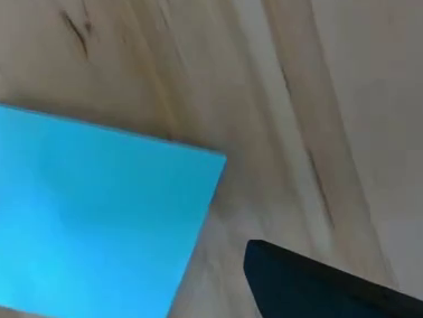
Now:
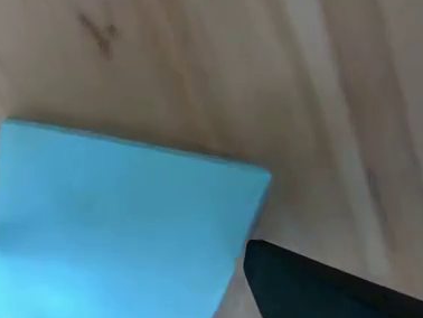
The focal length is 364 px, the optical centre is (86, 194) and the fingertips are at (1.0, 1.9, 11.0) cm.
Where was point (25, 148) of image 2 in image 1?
[12, 131]
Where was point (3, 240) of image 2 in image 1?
out of view
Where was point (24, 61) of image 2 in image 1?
[11, 51]
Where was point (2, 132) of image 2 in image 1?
out of view
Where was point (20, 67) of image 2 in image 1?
[8, 57]
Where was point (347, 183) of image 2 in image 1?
[291, 165]
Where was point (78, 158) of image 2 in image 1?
[58, 139]
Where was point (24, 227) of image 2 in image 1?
[8, 203]
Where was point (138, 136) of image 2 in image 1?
[112, 122]
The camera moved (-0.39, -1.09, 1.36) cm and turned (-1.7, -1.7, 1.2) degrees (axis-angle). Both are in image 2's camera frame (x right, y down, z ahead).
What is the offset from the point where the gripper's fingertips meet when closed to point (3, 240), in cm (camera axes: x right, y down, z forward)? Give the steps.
In image 1: out of view, so can't triangulate
Depth by eye ≈ 11.5 cm
Right of the camera = (x − centre x) × depth / focal length = (3 − 86) × 11.5 / 364 = -2.6 cm
Down from the camera = (y − centre y) × depth / focal length = (240 − 194) × 11.5 / 364 = 1.5 cm
Offset = (right, down, depth) − fingertips = (-2.6, 1.5, 11.5) − (1.0, 1.9, 11.0) = (-3.6, -0.4, 0.5) cm
Would closing now pinch that exact spot? maybe
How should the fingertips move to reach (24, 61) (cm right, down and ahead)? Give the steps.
In image 1: (11, 51)
Lens distortion: small
Without the rotation = (11, 51) rotated by (1.7, 1.7, -1.2) degrees = (18, 41)
Disparity in y = 41 − 61 = -20 px
Pixels from centre = 41 − 194 = -153 px
Depth = (focal length × move down − pixels from centre × move ahead) / disparity = (364 × (-1.09) − (-153) × 1.36) / (-20) = (-396.76 − (-208.08)) / (-20) = -188.68 / (-20) = 9.4 cm
Right of the camera = (x − centre x) × depth / focal length = (24 − 86) × 9.4 / 364 = -1.6 cm
Down from the camera = (y − centre y) × depth / focal length = (61 − 194) × 9.4 / 364 = -3.4 cm
Offset = (right, down, depth) − fingertips = (-1.6, -3.4, 9.4) − (1.0, 1.9, 11.0) = (-2.6, -5.3, -1.6) cm
Would closing now pinch that exact spot? no
